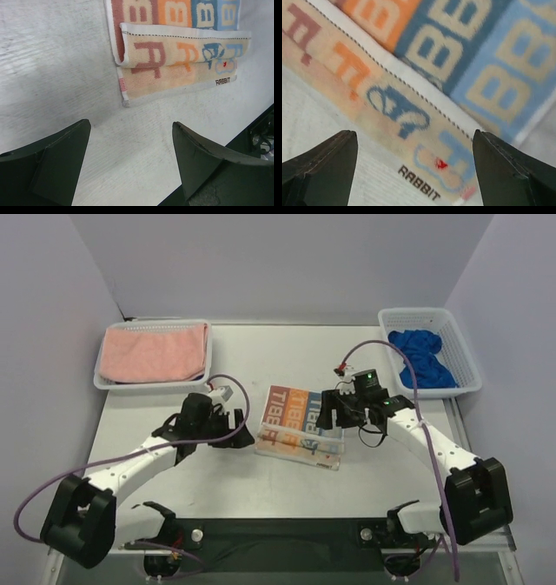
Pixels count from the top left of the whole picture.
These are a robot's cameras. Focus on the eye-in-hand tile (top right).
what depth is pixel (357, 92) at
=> 25.5 cm
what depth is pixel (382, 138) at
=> 27.1 cm
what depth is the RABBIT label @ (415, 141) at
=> 25.8 cm
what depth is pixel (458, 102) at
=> 23.3 cm
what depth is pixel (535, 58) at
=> 20.7 cm
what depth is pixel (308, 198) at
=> 8.3 cm
